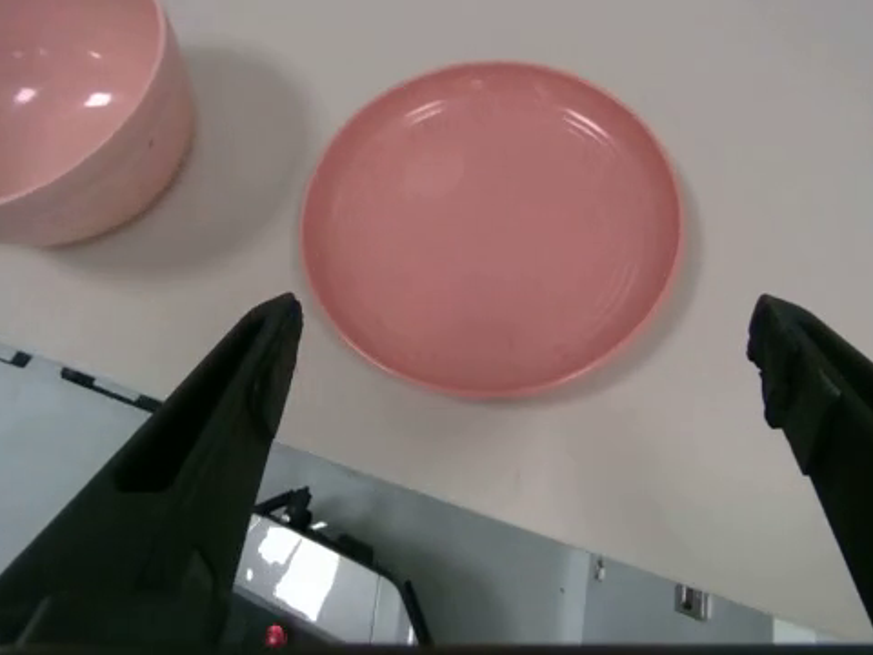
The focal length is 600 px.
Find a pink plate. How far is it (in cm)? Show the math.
Position in the image: (491, 222)
Edge pixels: (329, 147), (653, 309)
Size in the image = √((653 − 329)² + (309 − 147)²) = 362 px
True size ≈ 17.0 cm
Distance = focal length × true size / size in the image = 600 × 17.0 / 362 = 28.2 cm
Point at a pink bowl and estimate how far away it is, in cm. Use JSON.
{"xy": [28, 110], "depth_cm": 31.3}
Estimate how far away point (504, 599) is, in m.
0.933
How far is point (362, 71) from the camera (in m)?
0.329
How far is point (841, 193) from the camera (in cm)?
28.2
